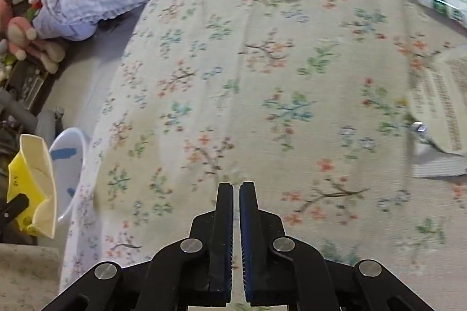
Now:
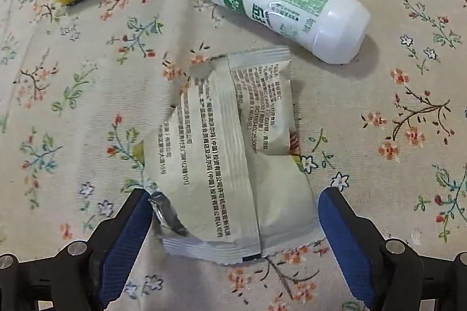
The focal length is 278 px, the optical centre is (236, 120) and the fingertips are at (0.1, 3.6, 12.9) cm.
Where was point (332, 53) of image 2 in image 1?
out of view
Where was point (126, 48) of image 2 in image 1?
[360, 31]
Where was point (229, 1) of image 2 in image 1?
[435, 4]
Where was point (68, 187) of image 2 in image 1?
[328, 131]
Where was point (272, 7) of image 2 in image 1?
[465, 11]
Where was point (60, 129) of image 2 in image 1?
[311, 88]
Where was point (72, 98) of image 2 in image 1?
[318, 65]
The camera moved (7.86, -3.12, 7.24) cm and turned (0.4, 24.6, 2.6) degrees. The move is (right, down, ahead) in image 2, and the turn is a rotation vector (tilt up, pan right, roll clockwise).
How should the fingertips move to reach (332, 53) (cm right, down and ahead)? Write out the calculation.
Match in image 1: out of view, so can't triangulate
Depth ~ 13.4 cm
Right of the camera ~ 4.9 cm
Down from the camera ~ -3.5 cm
From the fingertips = (right, down, depth) - fingertips = (4.9, -3.5, 13.4) - (0.1, 3.6, 12.9) = (4.8, -7.1, 0.5) cm
Would closing now pinch that exact spot? no
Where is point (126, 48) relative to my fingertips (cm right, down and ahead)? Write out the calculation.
Match in image 1: (360, 31)
Lens distortion: too large to triangulate
Depth ~ 17.2 cm
Right of the camera ~ -7.4 cm
Down from the camera ~ -4.9 cm
From the fingertips = (right, down, depth) - fingertips = (-7.4, -4.9, 17.2) - (0.1, 3.6, 12.9) = (-7.5, -8.5, 4.3) cm
Would closing now pinch that exact spot? no
